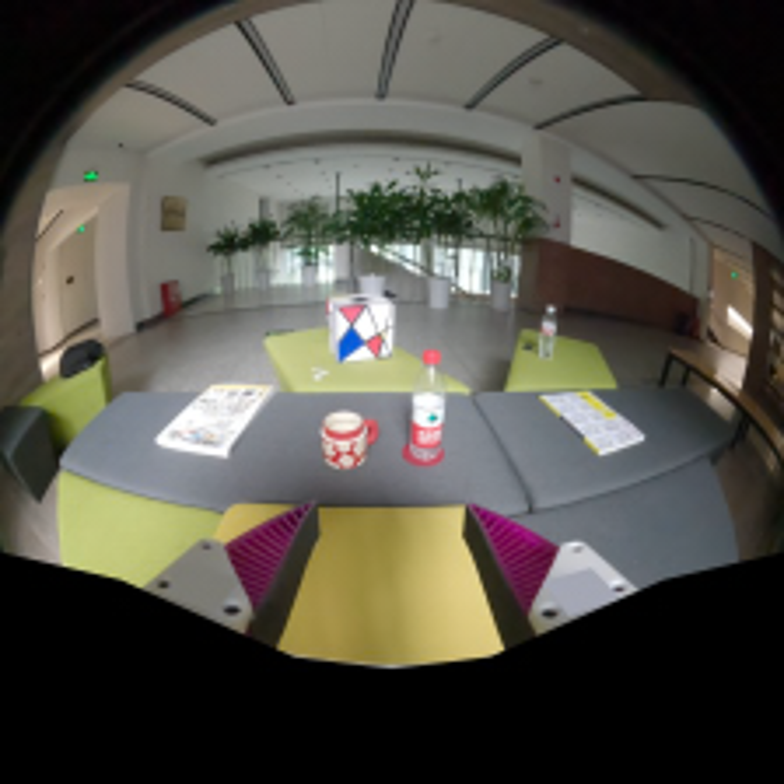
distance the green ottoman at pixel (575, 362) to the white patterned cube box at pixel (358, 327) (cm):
98.0
